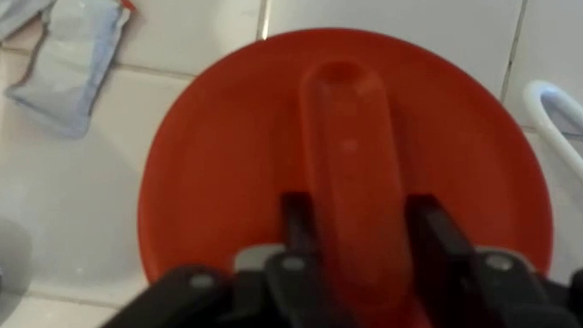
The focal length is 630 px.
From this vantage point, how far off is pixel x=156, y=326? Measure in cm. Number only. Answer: 10.5
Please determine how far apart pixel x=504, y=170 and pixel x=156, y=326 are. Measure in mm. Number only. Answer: 119
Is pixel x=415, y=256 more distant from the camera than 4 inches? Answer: yes
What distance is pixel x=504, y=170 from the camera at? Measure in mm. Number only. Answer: 185
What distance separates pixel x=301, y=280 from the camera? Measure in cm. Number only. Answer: 12.1
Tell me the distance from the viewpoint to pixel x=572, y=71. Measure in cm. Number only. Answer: 28.5
